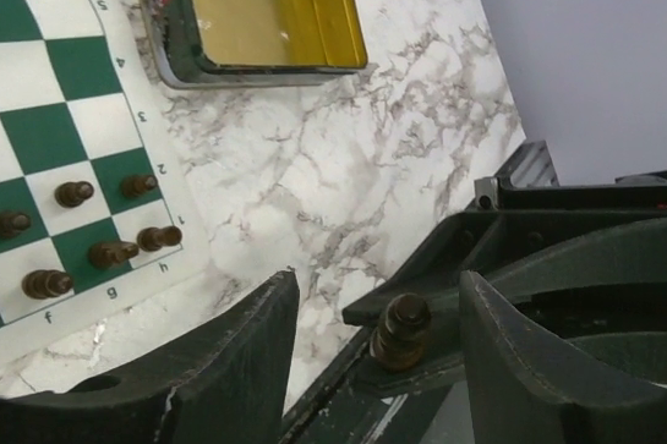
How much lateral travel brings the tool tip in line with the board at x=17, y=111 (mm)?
I'd say 211 mm to the left.
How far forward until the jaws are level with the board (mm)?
158 mm or so.
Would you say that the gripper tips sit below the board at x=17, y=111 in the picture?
Yes.
